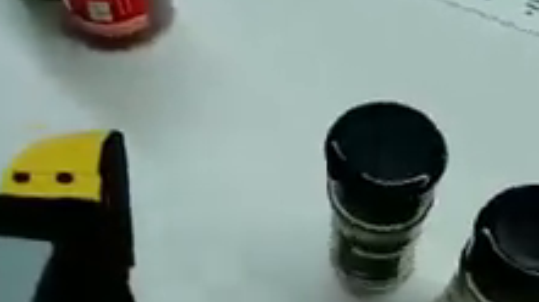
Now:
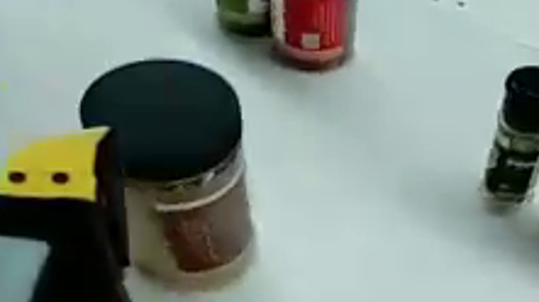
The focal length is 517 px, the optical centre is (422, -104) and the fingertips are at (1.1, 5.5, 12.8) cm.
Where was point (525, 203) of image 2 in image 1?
[396, 286]
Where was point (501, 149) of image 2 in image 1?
[343, 237]
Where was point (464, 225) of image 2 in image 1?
out of view
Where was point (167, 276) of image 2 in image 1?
out of view
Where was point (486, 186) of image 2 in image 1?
[337, 262]
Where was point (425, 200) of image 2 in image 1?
[258, 276]
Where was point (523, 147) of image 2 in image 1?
[376, 239]
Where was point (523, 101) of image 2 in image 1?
[361, 190]
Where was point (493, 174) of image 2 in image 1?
[342, 256]
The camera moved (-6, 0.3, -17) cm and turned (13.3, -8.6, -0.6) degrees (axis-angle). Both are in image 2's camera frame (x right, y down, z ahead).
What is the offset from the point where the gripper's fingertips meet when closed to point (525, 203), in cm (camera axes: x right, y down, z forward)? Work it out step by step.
Same point in image 1: (396, 286)
Lens distortion: too large to triangulate
Estimated depth ~ 32.3 cm
Right of the camera ~ 7.5 cm
Down from the camera ~ 22.5 cm
From the fingertips = (right, down, depth) - fingertips = (7.5, 22.5, 32.3) - (1.1, 5.5, 12.8) = (6.4, 17.0, 19.5) cm
Would closing now pinch that exact spot? no
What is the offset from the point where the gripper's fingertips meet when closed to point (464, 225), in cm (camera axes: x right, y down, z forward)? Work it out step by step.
Same point in image 1: out of view, so can't triangulate
Estimated depth ~ 30.0 cm
Right of the camera ~ 2.9 cm
Down from the camera ~ 22.6 cm
From the fingertips = (right, down, depth) - fingertips = (2.9, 22.6, 30.0) - (1.1, 5.5, 12.8) = (1.8, 17.1, 17.2) cm
Would closing now pinch that exact spot? no
